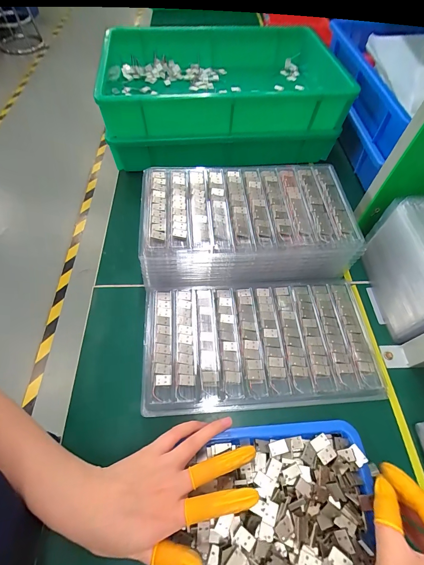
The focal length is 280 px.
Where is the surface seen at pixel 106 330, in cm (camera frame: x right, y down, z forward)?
(-15.2, 6.9, 40.0)

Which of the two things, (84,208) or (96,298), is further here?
(84,208)

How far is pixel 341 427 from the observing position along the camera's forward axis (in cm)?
30.6

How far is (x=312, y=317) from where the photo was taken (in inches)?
15.01

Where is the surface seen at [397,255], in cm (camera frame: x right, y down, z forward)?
(26.9, -3.9, 40.3)

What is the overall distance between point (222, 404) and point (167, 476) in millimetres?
94

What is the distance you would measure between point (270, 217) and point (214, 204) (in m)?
0.080

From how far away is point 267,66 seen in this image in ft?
2.061

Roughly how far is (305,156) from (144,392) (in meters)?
0.516

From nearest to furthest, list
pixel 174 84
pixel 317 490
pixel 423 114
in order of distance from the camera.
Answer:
1. pixel 317 490
2. pixel 423 114
3. pixel 174 84

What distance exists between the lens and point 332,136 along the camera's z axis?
52.3 centimetres

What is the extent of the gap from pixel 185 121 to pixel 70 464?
552mm

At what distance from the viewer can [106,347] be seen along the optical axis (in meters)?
0.386

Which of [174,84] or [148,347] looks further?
[174,84]

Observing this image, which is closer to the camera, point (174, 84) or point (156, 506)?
point (156, 506)

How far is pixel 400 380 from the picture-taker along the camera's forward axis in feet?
1.174

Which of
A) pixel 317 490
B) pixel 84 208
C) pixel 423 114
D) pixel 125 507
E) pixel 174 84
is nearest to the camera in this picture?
pixel 125 507

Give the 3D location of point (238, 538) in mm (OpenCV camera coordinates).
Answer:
(25, 234, 255)

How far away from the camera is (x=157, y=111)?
18.35 inches

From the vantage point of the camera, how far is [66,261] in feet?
4.609

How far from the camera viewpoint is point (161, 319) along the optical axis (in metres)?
0.374

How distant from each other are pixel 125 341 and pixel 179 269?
0.128 metres

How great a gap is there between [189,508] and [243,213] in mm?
333
